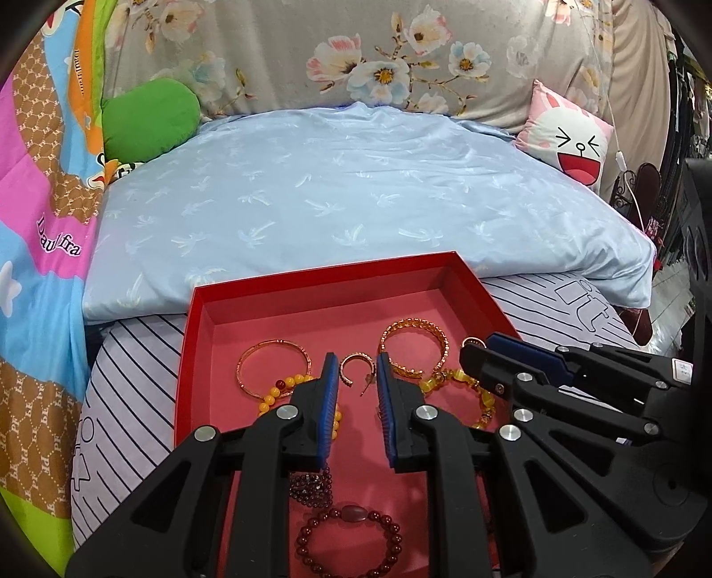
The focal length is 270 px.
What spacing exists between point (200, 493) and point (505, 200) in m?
0.50

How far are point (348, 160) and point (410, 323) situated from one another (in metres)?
0.34

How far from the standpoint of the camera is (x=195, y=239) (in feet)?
0.86

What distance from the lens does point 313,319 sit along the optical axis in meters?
0.24

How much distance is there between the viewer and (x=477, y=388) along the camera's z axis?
196 millimetres

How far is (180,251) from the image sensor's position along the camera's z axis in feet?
0.81

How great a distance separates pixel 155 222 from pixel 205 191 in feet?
0.31

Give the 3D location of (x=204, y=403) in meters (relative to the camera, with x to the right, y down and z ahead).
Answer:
(-0.114, 0.086, 0.170)

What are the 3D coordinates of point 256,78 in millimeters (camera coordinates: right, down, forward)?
(-319, -672, 642)

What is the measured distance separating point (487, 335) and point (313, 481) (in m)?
0.18

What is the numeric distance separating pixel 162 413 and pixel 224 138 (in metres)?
0.68

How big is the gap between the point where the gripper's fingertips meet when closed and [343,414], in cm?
7.8

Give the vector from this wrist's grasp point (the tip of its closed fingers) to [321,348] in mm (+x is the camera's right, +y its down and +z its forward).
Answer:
(-29, 15, 92)

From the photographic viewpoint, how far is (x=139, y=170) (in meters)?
0.47

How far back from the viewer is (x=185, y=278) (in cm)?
22.0

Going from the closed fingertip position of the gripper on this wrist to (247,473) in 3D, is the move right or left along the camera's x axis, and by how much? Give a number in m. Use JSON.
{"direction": "left", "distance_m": 0.027}

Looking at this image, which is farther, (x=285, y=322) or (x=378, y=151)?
(x=378, y=151)

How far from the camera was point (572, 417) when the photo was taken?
63mm

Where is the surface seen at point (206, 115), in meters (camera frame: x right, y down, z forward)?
(-0.508, -0.589, 0.691)

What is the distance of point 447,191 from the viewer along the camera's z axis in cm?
38.6

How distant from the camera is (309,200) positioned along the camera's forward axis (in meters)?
0.34

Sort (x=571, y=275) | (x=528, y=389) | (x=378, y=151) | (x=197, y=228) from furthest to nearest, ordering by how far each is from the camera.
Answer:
1. (x=378, y=151)
2. (x=571, y=275)
3. (x=197, y=228)
4. (x=528, y=389)

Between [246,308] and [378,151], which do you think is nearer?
[246,308]

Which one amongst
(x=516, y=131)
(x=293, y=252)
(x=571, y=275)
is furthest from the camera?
(x=516, y=131)

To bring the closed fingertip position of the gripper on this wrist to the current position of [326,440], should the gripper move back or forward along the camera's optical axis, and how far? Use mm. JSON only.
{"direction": "back", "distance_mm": 59}

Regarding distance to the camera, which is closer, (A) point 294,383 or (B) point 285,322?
(A) point 294,383

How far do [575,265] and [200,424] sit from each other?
481mm
